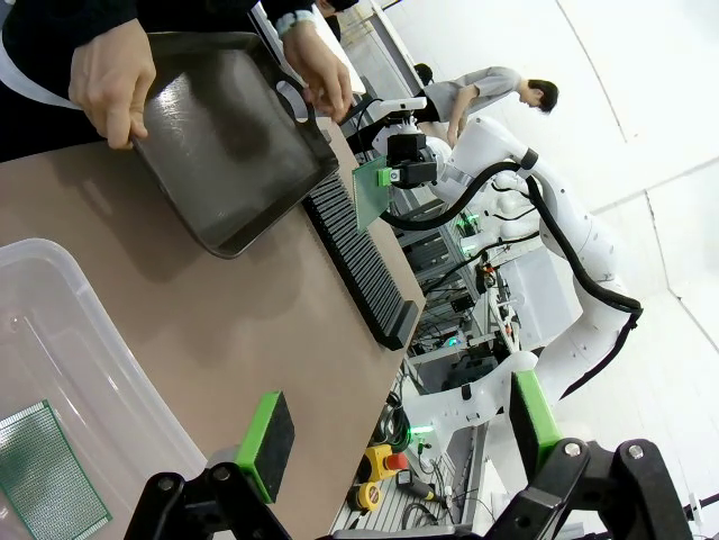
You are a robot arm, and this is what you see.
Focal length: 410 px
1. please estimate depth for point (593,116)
approximately 340.4 cm
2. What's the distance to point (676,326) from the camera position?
approximately 330.0 cm
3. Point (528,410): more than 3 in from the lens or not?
yes
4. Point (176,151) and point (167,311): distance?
approximately 18.5 cm
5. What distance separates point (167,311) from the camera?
approximately 42.5 cm
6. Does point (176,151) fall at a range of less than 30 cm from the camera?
no
